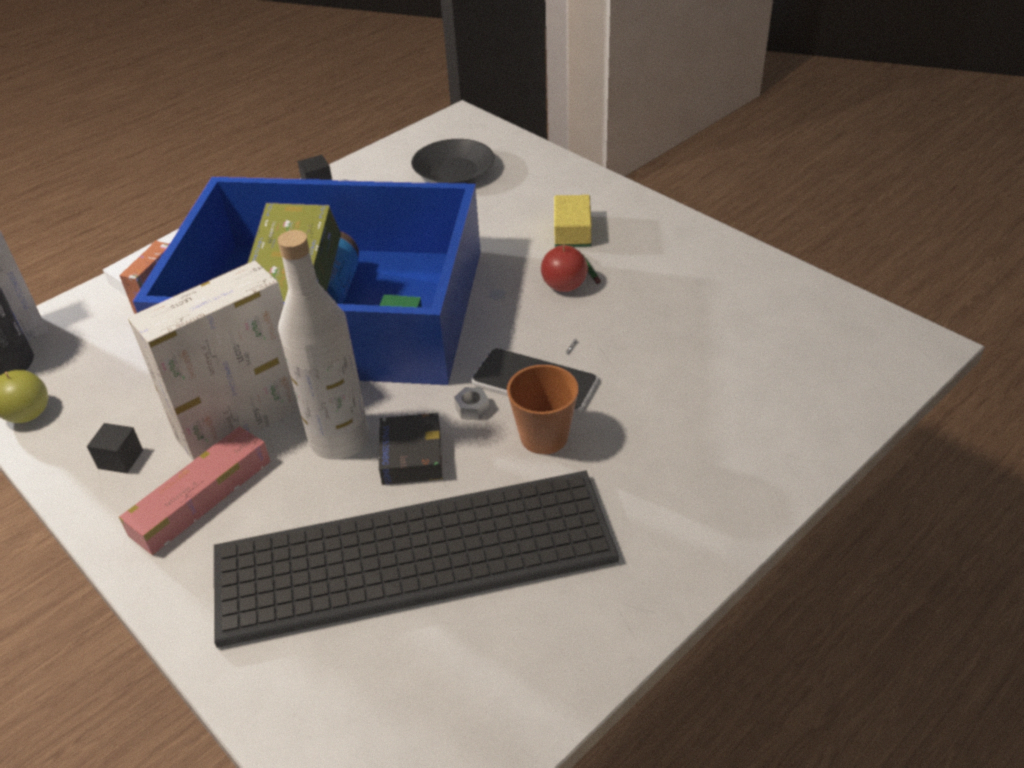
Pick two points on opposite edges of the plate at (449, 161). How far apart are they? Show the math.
Physical size ≈ 14.0 cm
Edge pixels: (411, 161), (493, 161)
Apparent size = 493 - 411 = 82 px
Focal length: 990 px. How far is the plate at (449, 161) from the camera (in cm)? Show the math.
Depth = focal length × physical size / apparent size = 990 × 14.0 / 82 = 169.0 cm
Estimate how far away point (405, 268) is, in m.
1.491
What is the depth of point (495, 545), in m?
1.091
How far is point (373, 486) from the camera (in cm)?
118.0
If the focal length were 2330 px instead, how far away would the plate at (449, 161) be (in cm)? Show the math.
Depth = focal length × physical size / apparent size = 2330 × 14.0 / 82 = 397.8 cm
